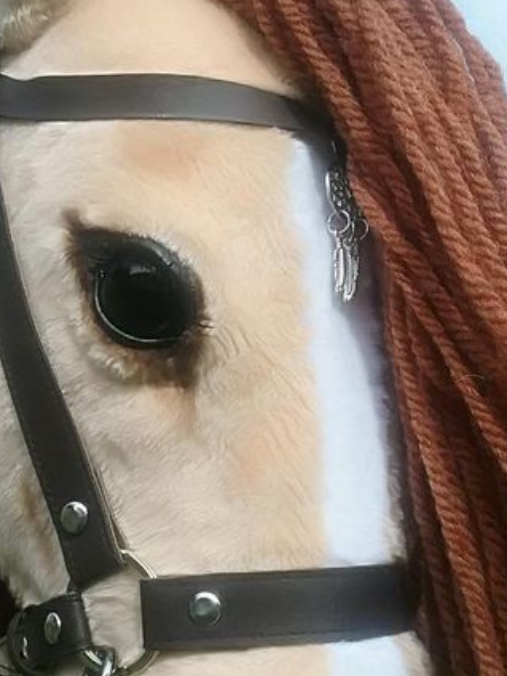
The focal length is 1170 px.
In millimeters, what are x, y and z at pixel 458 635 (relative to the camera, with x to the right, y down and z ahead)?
(126, 184, 720)

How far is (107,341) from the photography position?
77 cm

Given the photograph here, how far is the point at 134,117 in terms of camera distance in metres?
0.81

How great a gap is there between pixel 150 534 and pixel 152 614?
52 millimetres

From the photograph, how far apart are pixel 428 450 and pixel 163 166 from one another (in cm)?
26

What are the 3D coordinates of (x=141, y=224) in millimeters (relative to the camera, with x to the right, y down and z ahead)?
(-74, -74, 765)

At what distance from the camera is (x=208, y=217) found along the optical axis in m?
0.77

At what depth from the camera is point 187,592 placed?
2.29 feet

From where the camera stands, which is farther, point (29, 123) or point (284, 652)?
point (29, 123)

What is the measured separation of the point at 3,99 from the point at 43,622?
0.38 metres

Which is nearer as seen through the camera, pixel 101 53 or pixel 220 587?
pixel 220 587

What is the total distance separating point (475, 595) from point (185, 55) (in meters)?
0.42

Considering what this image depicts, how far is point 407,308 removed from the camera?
29.9 inches

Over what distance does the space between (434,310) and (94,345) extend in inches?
8.8

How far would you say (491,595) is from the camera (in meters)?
0.73

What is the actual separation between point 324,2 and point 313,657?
0.45m

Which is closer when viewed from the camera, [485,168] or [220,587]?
[220,587]

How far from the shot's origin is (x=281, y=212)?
78cm

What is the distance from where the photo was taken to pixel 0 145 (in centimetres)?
85

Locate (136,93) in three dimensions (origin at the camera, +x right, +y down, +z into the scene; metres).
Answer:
(-0.08, -0.17, 0.82)

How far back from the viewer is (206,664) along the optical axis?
69 cm
